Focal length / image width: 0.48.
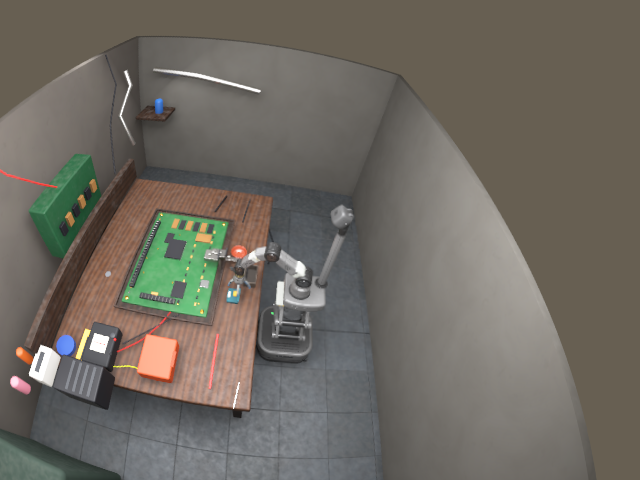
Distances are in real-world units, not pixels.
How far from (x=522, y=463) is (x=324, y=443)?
1.64 meters

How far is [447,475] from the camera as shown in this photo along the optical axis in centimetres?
128.4

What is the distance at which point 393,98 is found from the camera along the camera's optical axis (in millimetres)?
3114

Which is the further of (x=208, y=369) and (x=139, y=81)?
(x=139, y=81)

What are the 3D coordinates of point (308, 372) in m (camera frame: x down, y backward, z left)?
(1.158, -2.499, 0.100)

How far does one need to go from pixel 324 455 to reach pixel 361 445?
1.077 ft

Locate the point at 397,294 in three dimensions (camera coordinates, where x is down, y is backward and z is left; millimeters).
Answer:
(454, -2466, -646)

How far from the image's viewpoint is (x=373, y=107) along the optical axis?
10.959 ft

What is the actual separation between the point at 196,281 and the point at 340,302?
1567 mm

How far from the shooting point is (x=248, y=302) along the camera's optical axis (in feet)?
6.69

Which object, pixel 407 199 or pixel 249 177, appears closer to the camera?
pixel 407 199

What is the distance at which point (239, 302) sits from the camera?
2021mm

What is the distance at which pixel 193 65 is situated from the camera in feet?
9.35

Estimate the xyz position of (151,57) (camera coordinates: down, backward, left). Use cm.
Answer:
(-209.4, -269.7, 193.3)

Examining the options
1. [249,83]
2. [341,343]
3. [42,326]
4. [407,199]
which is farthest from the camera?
[249,83]

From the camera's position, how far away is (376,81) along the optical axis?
309.6 cm

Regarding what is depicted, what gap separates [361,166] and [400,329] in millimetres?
2378

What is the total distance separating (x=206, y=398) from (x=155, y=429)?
88.4 centimetres

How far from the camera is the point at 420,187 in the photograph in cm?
232.2

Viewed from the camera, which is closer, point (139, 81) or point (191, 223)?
point (191, 223)

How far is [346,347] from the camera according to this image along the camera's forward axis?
2.75 meters

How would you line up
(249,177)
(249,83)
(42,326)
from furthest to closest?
1. (249,177)
2. (249,83)
3. (42,326)

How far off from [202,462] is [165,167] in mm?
3651
